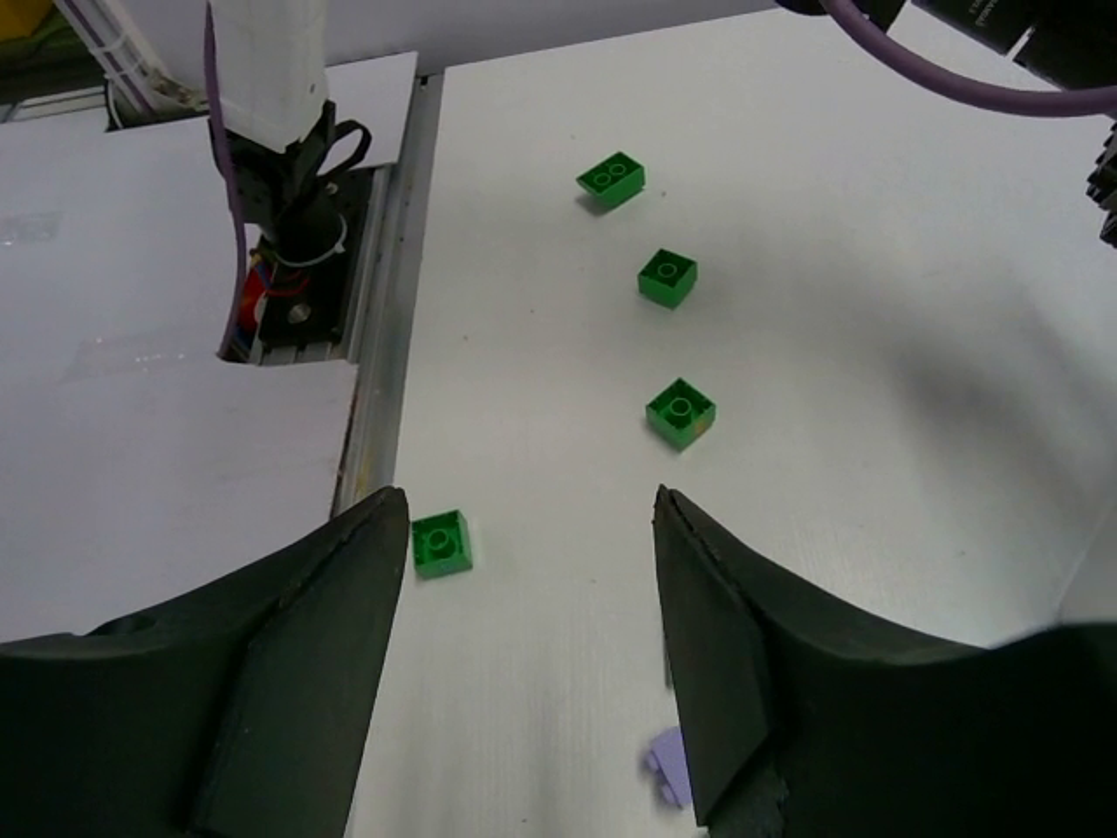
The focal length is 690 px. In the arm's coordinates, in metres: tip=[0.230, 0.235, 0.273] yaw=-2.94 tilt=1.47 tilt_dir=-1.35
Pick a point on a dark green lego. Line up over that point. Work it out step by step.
Dark green lego: at (681, 414)
Going straight down, the gripper lands at: (614, 725)
Gap right in the picture ≈ 0.051 m
Gap up in the picture ≈ 0.177 m
Picture right, in the arm's axes = (cos(yaw), sin(yaw)) = (cos(-2.94), sin(-2.94)) = (-0.980, -0.200)
Picture up, in the arm's axes = (-sin(yaw), cos(yaw)) = (0.200, -0.980)
Move = gap right · picture right + gap up · picture up = 0.051 · (-0.980, -0.200) + 0.177 · (0.200, -0.980) = (-0.015, -0.184) m
Target = tip + move = (0.230, 0.235) + (-0.015, -0.184) = (0.215, 0.051) m
Length of the move = √((-0.015)² + (-0.184)²) = 0.185 m
Lined up already (within 0.02 m)? 0.185 ≥ 0.02, so no
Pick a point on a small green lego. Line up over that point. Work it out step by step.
Small green lego: at (669, 278)
Going straight down, the gripper lands at: (614, 725)
Gap right in the picture ≈ 0.052 m
Gap up in the picture ≈ 0.295 m
Picture right, in the arm's axes = (cos(yaw), sin(yaw)) = (cos(-2.94), sin(-2.94)) = (-0.980, -0.200)
Picture up, in the arm's axes = (-sin(yaw), cos(yaw)) = (0.200, -0.980)
Move = gap right · picture right + gap up · picture up = 0.052 · (-0.980, -0.200) + 0.295 · (0.200, -0.980) = (0.008, -0.299) m
Target = tip + move = (0.230, 0.235) + (0.008, -0.299) = (0.238, -0.064) m
Length of the move = √(0.008² + (-0.299)²) = 0.299 m
Lined up already (within 0.02 m)? 0.299 ≥ 0.02, so no
